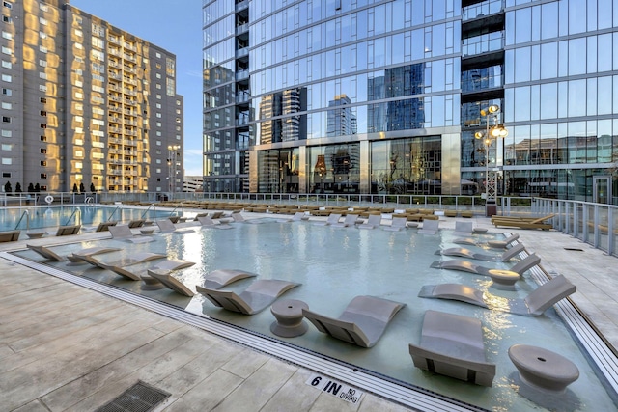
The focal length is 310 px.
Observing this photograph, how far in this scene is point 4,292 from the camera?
558cm

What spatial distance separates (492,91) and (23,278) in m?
37.5

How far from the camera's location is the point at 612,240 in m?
8.51

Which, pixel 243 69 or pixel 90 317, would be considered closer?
pixel 90 317

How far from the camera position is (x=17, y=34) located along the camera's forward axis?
5016 centimetres

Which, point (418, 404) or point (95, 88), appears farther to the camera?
point (95, 88)

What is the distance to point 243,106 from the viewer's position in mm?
47312

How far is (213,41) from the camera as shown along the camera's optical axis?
48250 mm

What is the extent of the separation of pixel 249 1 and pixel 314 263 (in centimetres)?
4469

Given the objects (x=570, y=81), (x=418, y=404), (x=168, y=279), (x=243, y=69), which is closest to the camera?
(x=418, y=404)

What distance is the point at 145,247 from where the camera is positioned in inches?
414

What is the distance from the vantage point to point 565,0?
88.8 ft

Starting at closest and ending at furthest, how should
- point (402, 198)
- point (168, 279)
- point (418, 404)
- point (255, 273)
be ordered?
point (418, 404) < point (168, 279) < point (255, 273) < point (402, 198)

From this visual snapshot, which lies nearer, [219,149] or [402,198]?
[402,198]

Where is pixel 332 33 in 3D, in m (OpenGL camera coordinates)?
(2.61, 19.03, -34.50)

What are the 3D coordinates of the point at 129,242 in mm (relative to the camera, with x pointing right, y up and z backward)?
(-6499, -1331, -11367)

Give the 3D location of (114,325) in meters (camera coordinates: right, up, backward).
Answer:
(-2.65, -1.63, -4.26)

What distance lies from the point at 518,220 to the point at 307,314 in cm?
1575

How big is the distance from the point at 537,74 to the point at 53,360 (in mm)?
36830

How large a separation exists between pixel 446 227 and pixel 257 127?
2993cm

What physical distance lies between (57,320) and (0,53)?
6657cm

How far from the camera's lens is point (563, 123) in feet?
91.1

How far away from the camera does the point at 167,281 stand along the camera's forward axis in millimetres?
5410
